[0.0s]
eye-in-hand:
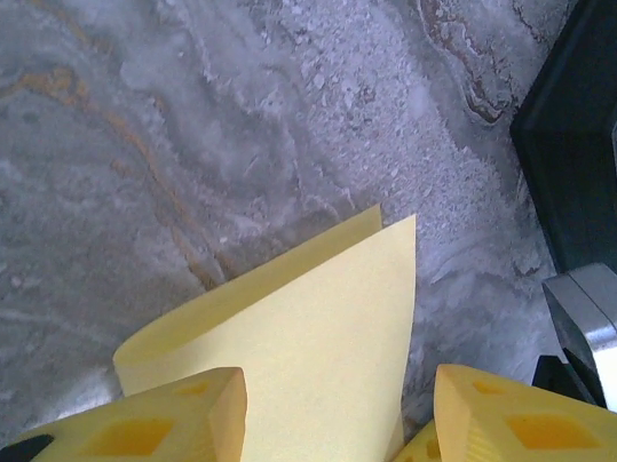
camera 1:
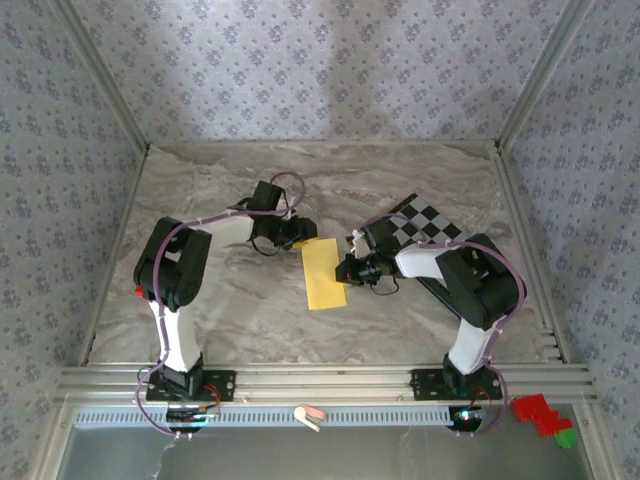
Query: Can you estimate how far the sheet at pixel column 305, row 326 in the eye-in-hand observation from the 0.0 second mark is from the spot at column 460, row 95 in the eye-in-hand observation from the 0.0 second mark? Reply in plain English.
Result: 4.3 inches
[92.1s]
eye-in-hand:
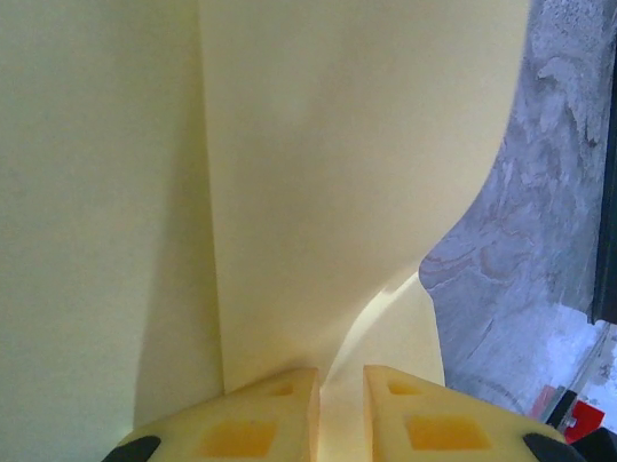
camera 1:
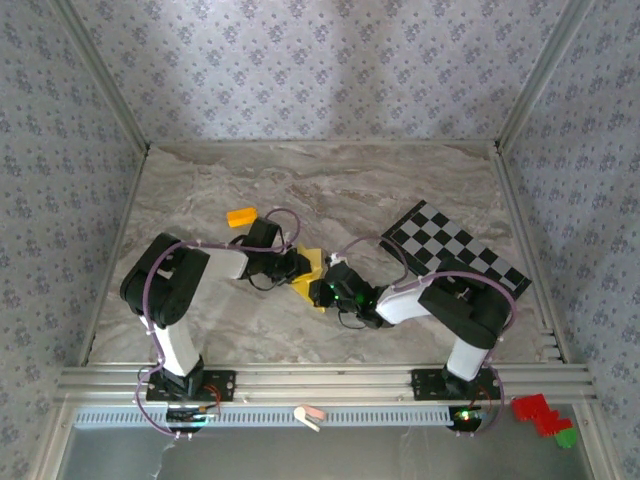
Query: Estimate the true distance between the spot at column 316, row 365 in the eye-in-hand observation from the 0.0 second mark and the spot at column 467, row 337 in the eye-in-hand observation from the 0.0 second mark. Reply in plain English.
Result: The distance is about 4.2 inches.
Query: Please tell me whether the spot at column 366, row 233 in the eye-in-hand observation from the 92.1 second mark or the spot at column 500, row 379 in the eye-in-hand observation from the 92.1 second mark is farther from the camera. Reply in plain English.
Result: The spot at column 500, row 379 in the eye-in-hand observation from the 92.1 second mark sits farther back.
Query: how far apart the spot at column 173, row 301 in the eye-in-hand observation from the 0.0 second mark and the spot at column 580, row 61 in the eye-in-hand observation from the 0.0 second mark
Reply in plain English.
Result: Roughly 8.6 inches.
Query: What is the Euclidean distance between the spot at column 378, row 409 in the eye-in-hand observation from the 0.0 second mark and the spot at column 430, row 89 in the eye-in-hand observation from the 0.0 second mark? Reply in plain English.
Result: Close to 4.9 inches.
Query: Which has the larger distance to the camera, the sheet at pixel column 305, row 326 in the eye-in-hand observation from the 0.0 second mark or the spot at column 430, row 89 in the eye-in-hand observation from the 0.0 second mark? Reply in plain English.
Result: The spot at column 430, row 89 in the eye-in-hand observation from the 0.0 second mark is the farther one.
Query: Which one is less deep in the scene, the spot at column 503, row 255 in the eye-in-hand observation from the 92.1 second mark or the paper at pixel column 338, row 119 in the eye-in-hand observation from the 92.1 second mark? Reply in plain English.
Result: The paper at pixel column 338, row 119 in the eye-in-hand observation from the 92.1 second mark is nearer the lens.
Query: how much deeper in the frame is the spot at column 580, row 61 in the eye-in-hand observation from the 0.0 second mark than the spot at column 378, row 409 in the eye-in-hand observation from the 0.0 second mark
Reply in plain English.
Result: My estimate is 1.3 inches.
